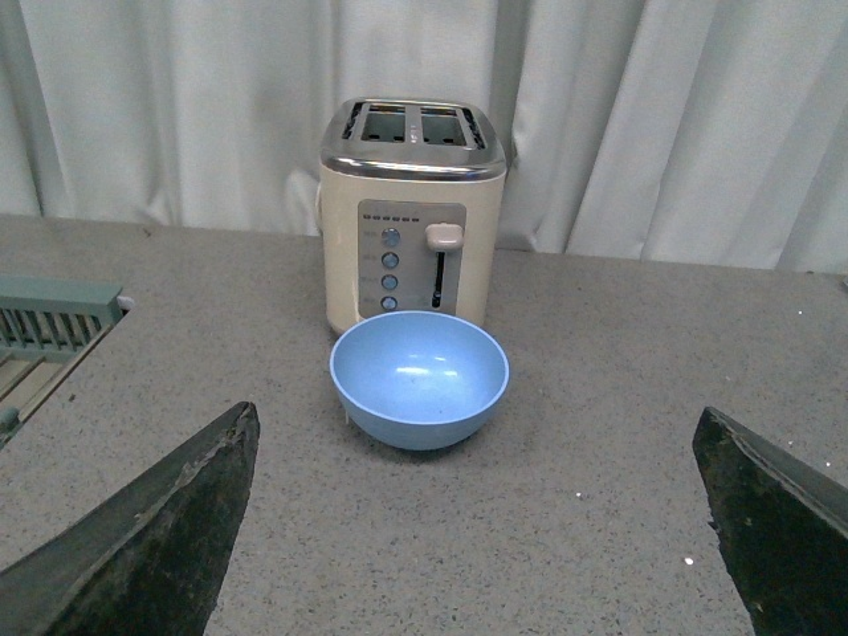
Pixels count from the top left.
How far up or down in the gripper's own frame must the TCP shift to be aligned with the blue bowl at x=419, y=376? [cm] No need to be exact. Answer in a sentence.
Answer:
The up/down offset of the blue bowl at x=419, y=376 from the tool axis, in the gripper's own frame, is 20 centimeters down.
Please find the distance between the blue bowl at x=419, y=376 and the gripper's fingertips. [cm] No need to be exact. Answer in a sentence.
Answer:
The blue bowl lies roughly 36 centimeters from the fingertips.
